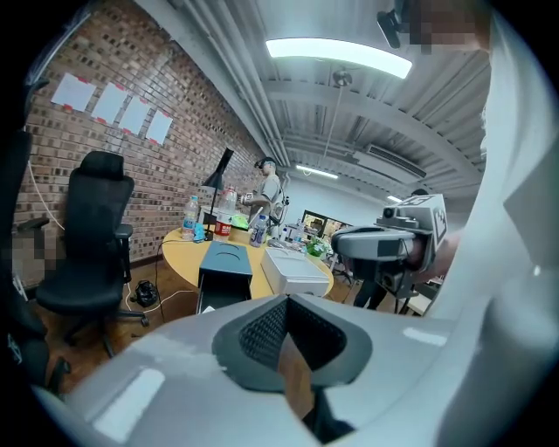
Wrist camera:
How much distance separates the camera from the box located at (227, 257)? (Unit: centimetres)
43.8 cm
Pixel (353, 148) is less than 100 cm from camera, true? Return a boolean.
False
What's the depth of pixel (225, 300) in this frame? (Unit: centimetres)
32.0 cm
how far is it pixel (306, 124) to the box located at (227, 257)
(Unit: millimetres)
2962 mm
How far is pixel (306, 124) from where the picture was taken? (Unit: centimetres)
230.3 cm
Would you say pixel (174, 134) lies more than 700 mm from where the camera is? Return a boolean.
True
